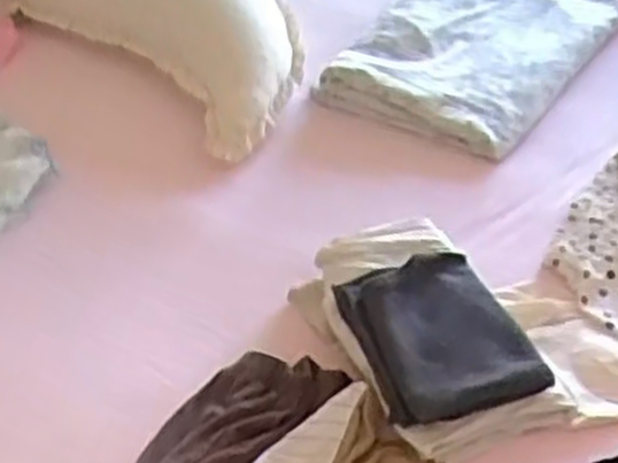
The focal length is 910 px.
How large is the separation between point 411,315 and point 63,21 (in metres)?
0.961

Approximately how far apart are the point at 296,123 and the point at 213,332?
0.465 meters

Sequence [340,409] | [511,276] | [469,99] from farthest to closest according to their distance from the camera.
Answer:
[469,99] > [511,276] > [340,409]

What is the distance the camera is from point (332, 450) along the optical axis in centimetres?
97.9

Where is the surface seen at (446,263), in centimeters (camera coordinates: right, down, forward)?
(16.7, 4.0, 112.4)

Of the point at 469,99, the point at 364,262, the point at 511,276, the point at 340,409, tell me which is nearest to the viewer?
the point at 340,409

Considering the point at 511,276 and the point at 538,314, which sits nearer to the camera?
the point at 538,314

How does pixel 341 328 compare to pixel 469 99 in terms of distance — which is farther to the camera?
pixel 469 99

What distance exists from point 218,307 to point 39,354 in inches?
9.65

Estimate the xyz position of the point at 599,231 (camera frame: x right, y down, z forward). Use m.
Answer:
(0.379, 0.000, 1.218)

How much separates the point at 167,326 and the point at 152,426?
0.440ft

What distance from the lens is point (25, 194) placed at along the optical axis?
4.517 ft

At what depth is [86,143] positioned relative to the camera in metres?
1.517

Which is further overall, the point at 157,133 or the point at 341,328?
the point at 157,133

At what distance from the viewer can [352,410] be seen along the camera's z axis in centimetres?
100.2

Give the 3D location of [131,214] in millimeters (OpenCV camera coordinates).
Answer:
(-241, -23, 1222)

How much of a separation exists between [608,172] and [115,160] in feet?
2.543

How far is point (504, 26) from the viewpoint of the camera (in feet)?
5.035

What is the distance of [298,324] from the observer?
1167 millimetres

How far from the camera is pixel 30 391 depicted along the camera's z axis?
1.047m

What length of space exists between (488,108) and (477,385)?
55.4cm

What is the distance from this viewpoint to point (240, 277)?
122.2cm

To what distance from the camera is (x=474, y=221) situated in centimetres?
130.6
